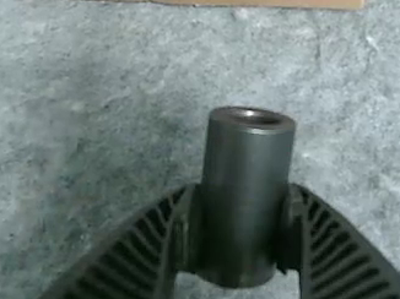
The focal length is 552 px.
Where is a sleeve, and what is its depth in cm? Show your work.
Pixel: (248, 170)
Endpoints: (229, 287), (254, 108)
Size in pixels = sqrt((254 - 229)^2 + (287 - 108)^2) = 181 px
Actual size ≈ 4.0 cm
Depth = focal length * actual size / size in pixels = 552 * 4.0 / 181 = 12.2 cm
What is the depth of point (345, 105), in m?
0.192
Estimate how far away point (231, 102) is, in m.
0.199
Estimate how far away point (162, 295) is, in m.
0.094
